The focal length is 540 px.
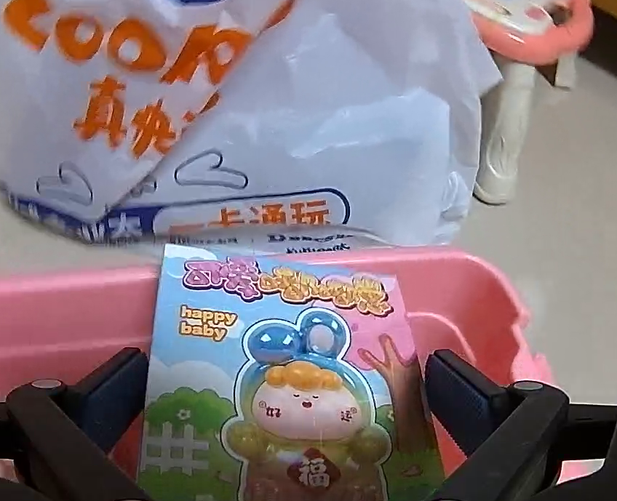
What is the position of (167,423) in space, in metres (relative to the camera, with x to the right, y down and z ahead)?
(-0.036, 0.045, 0.130)

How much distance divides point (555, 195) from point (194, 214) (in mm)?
363

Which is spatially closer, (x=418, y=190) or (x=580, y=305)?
(x=418, y=190)

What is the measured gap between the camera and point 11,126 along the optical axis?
1.017 feet

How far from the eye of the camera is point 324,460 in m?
0.131

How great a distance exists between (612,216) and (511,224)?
0.141 m

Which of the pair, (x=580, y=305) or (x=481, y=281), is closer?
(x=481, y=281)

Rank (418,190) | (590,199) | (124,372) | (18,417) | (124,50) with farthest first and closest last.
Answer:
(590,199)
(418,190)
(124,50)
(124,372)
(18,417)

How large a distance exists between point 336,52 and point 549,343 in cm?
27.1

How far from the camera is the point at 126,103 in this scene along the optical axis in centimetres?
30.2

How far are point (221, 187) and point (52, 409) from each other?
0.258 m

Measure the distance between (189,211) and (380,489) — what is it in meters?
0.250

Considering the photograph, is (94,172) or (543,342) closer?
(94,172)

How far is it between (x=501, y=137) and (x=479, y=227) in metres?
0.082

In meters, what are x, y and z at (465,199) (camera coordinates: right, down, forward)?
(0.121, -0.039, 0.403)

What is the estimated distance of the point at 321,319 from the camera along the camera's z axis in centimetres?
15.9

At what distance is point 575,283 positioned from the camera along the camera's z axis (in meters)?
0.434

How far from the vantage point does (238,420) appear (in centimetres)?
13.4

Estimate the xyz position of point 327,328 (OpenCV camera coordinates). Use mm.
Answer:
(5, 23, 157)

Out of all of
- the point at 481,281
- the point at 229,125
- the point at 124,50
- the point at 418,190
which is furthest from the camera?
the point at 418,190

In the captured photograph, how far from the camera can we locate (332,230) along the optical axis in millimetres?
355

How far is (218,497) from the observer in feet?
0.394

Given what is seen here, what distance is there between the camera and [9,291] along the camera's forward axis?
0.171m
